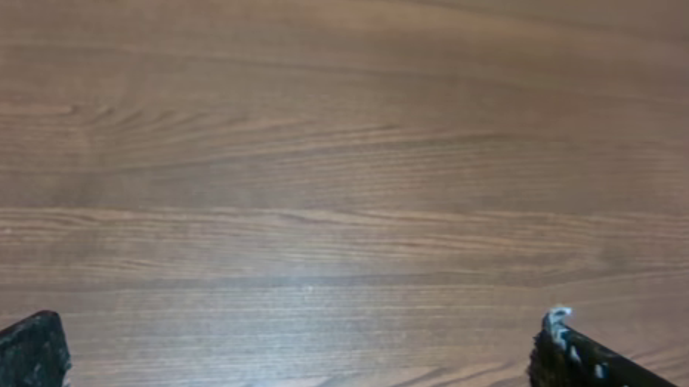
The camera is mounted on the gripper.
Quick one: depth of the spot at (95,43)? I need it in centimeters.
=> Approximately 52.7cm.
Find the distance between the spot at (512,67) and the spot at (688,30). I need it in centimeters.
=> Approximately 44.7cm.
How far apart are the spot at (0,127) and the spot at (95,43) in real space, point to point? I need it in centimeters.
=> Approximately 14.7cm.
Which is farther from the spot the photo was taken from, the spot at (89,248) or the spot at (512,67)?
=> The spot at (512,67).
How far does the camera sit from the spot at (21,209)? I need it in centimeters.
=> Approximately 40.9cm.
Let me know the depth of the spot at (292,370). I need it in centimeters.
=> Approximately 41.6cm.
